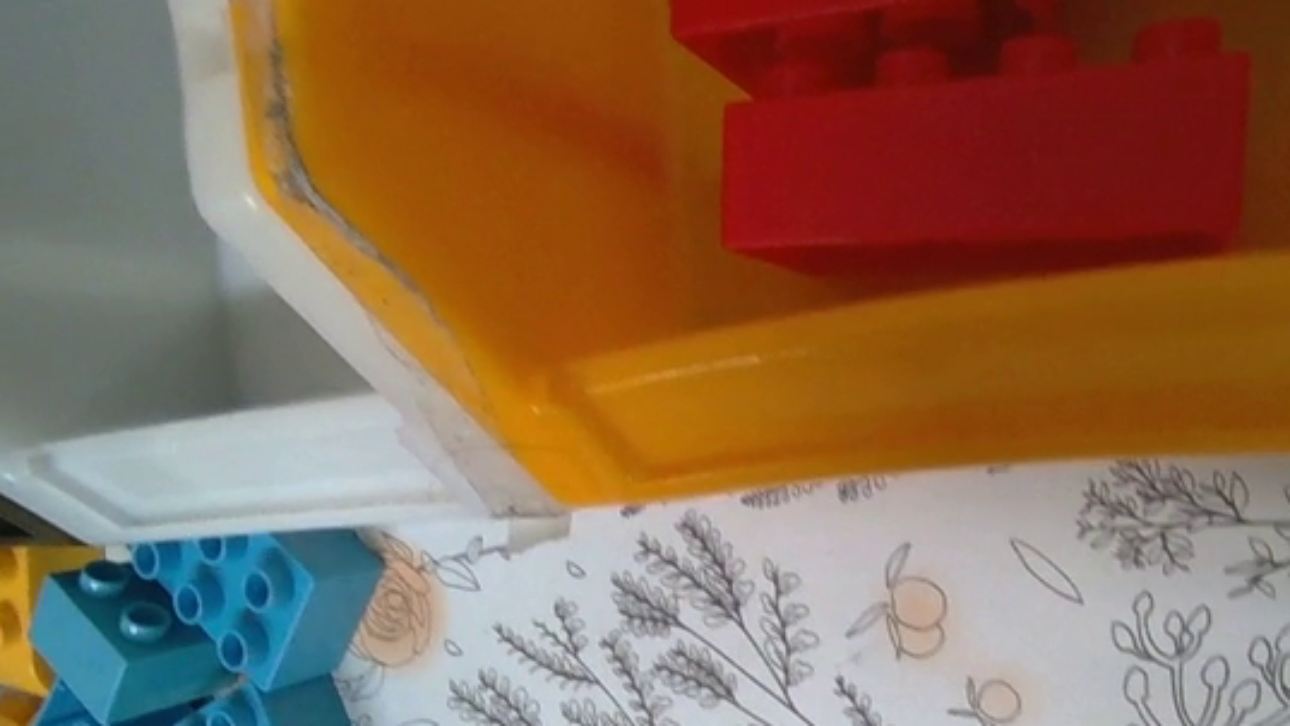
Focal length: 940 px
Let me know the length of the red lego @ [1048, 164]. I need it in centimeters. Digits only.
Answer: 6.2
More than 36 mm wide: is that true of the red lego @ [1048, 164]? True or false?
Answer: False
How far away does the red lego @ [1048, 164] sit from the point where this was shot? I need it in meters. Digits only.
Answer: 0.108
